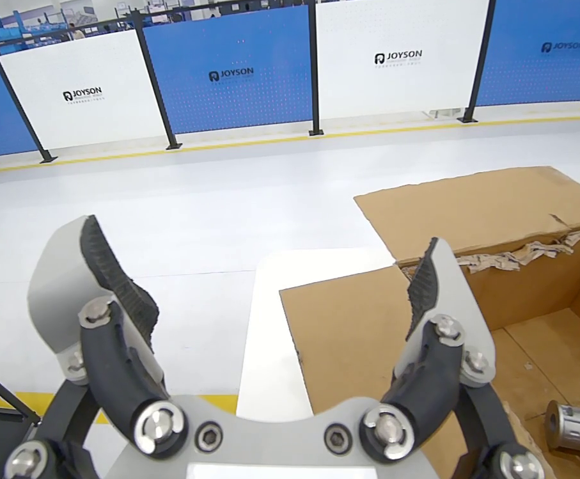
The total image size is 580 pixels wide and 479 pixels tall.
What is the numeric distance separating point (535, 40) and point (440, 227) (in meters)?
3.296

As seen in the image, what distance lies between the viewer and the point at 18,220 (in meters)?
2.059

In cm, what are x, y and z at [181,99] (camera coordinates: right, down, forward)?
(-100.4, -129.6, 270.3)

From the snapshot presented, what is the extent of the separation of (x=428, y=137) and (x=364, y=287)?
110.15 inches

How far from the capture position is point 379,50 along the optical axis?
2.507 m

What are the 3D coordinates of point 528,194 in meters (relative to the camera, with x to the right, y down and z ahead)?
(0.296, -0.056, 0.383)

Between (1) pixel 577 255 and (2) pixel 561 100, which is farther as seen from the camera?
(2) pixel 561 100

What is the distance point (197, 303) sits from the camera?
138.7cm

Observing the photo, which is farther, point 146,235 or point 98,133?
point 98,133

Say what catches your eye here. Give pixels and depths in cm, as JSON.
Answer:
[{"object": "cardboard box", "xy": [486, 206], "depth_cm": 36.8}]

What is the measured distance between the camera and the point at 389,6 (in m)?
2.308

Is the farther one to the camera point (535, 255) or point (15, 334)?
point (15, 334)

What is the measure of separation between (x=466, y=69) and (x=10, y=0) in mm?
10791

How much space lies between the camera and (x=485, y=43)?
248.3 centimetres

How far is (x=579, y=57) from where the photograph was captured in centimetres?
253.5

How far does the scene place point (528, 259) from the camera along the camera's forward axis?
0.326m

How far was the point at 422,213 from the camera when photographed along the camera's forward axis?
36.3 centimetres

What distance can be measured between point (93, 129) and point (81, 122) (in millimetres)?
120
